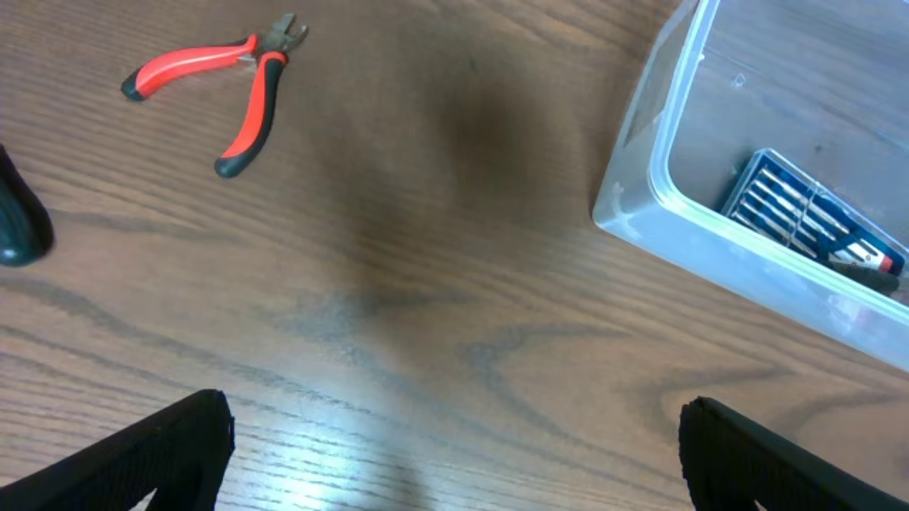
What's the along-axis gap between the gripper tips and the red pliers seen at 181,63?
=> roughly 0.220 m
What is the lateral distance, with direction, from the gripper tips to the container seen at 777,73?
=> 0.235 m to the right
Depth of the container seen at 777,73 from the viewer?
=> roughly 0.335 m
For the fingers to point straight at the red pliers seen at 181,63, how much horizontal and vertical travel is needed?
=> 0.162 m to the left and 0.056 m up
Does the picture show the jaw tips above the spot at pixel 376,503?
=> yes
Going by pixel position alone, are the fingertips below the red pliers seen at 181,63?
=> yes
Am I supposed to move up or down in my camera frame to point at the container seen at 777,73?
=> up
